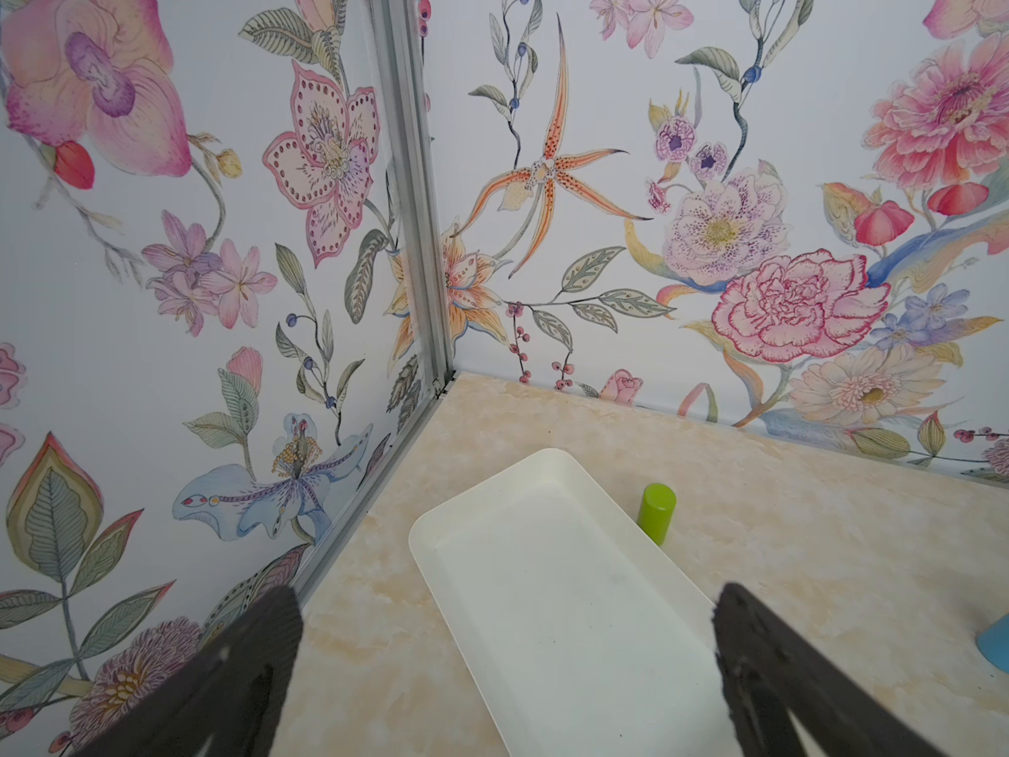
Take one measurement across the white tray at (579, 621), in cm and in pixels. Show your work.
True size ≈ 19.1 cm
Opposite edges: (476, 682), (688, 579)
Size in the image = √((688 − 476)² + (682 − 579)²) = 236 px
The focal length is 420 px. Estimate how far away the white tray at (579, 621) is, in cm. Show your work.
Depth = focal length × true size / size in the image = 420 × 19.1 / 236 = 34.0 cm
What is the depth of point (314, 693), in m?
0.331
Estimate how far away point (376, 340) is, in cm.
52.5
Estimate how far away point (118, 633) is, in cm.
29.3
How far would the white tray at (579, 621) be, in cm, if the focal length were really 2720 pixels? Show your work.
Depth = focal length × true size / size in the image = 2720 × 19.1 / 236 = 220.1 cm
